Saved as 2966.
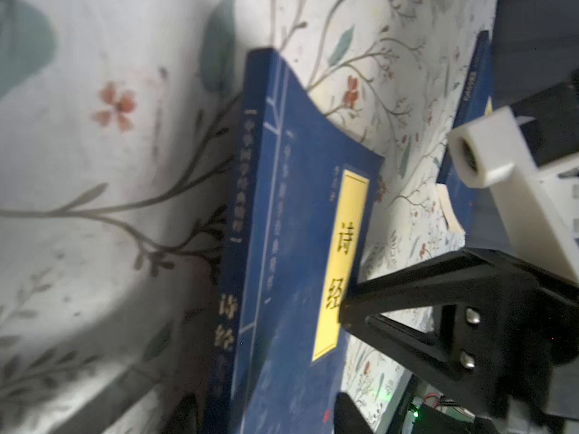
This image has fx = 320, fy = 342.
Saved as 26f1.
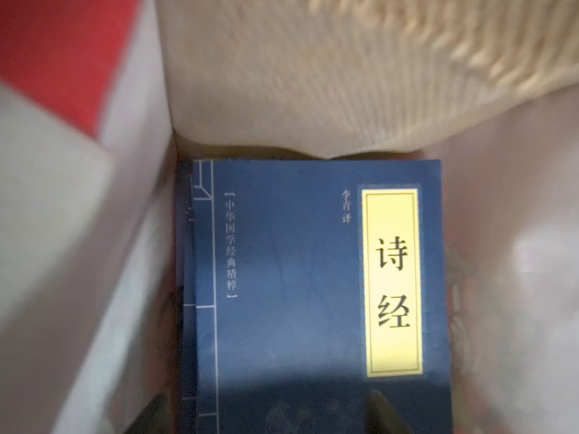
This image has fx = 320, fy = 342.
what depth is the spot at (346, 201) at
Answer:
15.3 centimetres
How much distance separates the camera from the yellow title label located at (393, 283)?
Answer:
15.5 centimetres
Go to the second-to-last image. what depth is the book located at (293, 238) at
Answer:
11.0 centimetres
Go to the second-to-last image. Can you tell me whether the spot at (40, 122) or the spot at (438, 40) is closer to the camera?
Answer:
The spot at (40, 122)
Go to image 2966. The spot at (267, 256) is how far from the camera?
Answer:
9.5 centimetres
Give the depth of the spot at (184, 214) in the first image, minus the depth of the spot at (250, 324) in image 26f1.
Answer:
-5.1 centimetres
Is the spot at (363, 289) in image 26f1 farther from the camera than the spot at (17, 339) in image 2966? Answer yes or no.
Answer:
Yes
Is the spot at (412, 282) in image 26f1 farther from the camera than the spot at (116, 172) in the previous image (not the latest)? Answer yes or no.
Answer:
Yes
